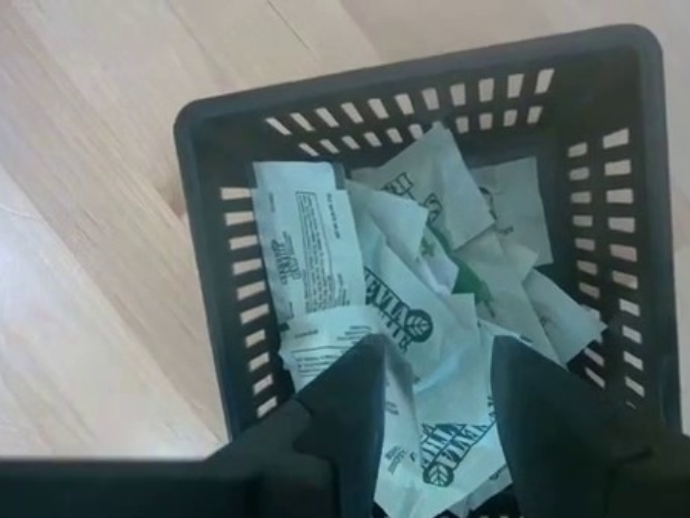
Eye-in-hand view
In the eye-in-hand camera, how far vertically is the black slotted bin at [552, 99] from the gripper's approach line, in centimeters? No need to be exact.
up 5
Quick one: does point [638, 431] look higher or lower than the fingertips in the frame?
lower
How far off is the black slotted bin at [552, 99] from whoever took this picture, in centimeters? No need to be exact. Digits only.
13
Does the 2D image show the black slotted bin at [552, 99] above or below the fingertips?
above
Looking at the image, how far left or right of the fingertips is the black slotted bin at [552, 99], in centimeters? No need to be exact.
right 3
